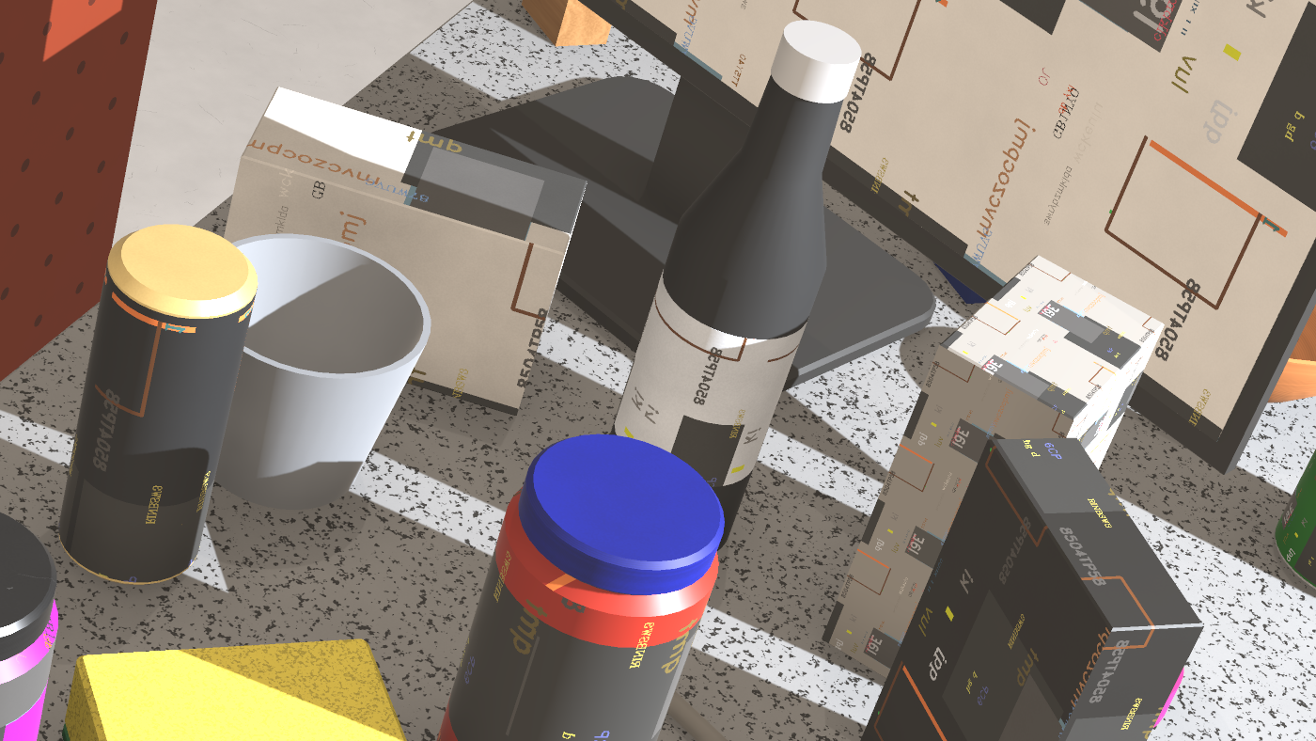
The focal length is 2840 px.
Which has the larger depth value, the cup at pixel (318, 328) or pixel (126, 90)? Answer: pixel (126, 90)
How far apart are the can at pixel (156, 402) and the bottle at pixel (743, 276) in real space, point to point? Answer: Somewhere around 226 mm.
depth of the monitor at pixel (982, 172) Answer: Around 1206 mm.
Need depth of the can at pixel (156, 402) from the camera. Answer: The camera is 1006 mm from the can at pixel (156, 402).
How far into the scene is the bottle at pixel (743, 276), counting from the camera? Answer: Somewhere near 1076 mm.
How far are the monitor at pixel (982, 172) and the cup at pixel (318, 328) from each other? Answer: Roughly 289 mm.
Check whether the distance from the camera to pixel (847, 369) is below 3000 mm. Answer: Yes.
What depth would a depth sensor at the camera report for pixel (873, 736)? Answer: Close to 1072 mm.
